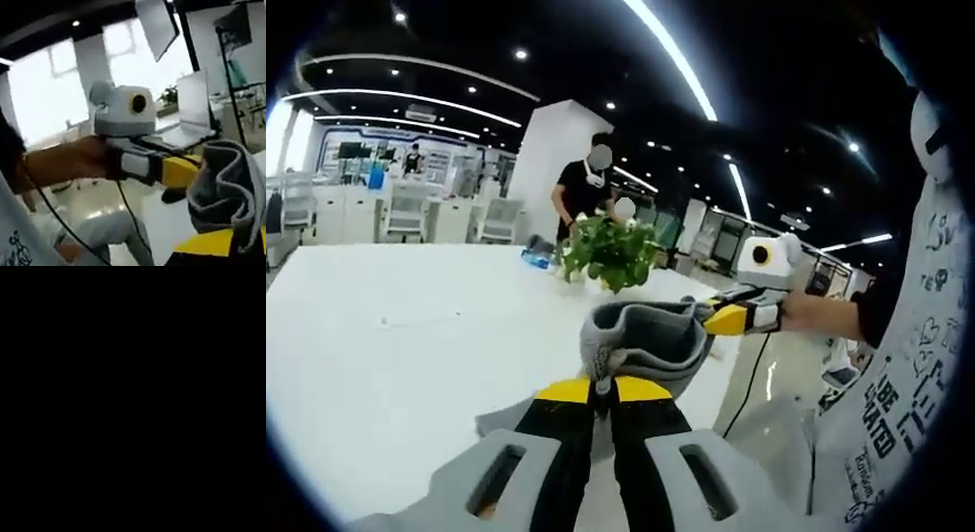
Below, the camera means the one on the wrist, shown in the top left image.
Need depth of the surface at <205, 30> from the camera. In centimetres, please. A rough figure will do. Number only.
477
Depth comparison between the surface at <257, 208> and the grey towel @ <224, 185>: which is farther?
grey towel @ <224, 185>
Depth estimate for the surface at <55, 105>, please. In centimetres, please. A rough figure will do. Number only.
504
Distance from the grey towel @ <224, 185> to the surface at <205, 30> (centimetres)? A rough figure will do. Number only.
532
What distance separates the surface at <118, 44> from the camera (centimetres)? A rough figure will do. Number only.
486
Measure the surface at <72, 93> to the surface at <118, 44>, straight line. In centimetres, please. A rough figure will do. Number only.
136
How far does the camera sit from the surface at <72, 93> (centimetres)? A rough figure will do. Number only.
501
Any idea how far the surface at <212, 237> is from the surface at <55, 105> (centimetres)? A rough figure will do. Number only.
527
